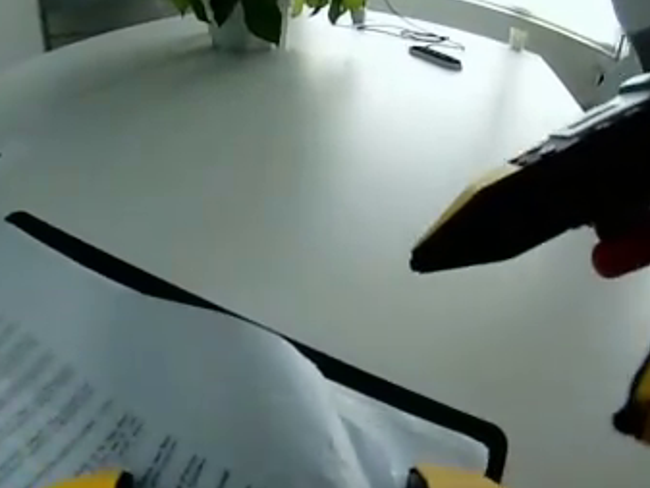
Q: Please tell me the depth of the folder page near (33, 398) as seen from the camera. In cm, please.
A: Roughly 12.0cm from the viewpoint.
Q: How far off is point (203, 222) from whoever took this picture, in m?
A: Somewhere near 0.231m.
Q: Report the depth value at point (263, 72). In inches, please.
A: Estimated at 20.0in.
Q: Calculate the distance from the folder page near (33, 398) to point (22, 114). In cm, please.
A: Looks like 43.9cm.
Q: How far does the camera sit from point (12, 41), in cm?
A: 181.0cm, roughly.
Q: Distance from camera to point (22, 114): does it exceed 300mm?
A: yes
